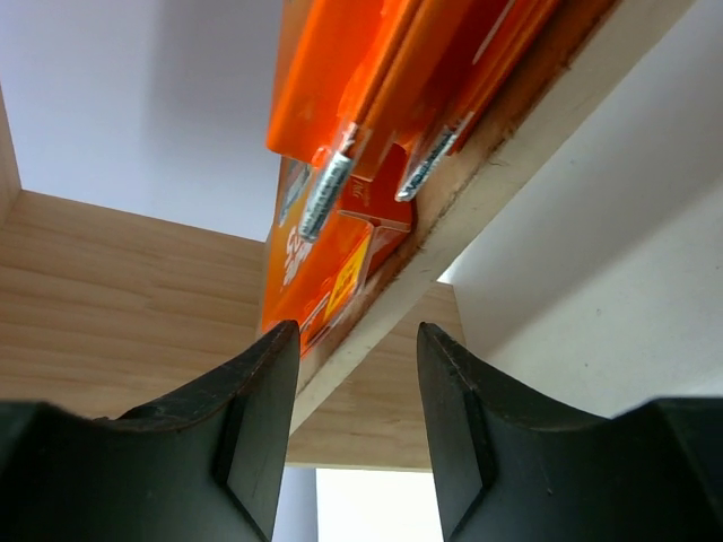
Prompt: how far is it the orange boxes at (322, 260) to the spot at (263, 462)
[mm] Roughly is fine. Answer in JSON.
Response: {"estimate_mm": 70}

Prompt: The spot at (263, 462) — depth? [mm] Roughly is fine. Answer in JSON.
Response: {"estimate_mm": 97}

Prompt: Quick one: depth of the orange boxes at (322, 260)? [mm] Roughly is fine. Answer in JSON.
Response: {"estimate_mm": 149}

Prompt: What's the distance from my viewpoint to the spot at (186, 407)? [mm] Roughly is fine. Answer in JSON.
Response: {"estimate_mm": 78}

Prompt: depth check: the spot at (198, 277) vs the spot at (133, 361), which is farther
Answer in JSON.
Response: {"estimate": "spot at (198, 277)"}

